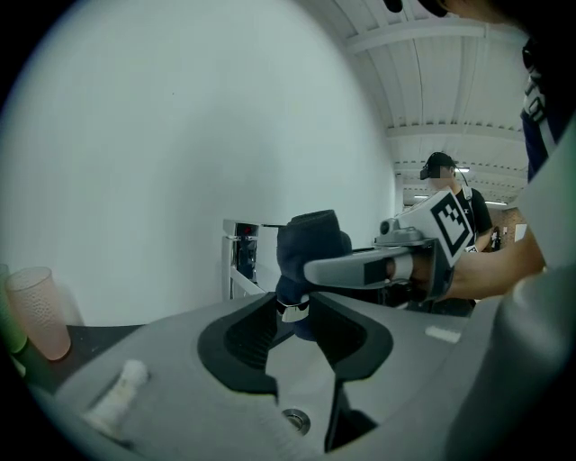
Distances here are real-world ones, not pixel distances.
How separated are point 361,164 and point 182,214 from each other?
37.23 inches

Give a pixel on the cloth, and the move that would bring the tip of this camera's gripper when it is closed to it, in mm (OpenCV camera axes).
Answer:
(310,248), offset (14, -34, 23)

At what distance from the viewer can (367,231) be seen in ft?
3.198

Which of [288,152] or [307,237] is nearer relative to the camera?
[307,237]

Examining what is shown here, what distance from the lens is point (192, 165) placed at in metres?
0.180

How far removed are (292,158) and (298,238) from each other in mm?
283

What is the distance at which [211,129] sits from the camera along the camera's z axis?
0.189m

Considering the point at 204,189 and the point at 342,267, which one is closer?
the point at 342,267

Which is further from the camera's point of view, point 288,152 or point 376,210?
point 376,210

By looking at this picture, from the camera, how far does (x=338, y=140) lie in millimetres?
520

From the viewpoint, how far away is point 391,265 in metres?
0.108

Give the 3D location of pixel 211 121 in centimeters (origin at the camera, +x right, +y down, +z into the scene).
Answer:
(-13.9, -19.3, 18.5)

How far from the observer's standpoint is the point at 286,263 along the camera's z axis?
0.138 m

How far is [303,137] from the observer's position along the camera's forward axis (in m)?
0.361

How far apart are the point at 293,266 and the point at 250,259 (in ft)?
0.258

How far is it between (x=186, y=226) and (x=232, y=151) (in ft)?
0.519

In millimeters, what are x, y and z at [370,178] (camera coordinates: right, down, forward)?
(646, -398, 953)

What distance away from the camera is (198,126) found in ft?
0.566
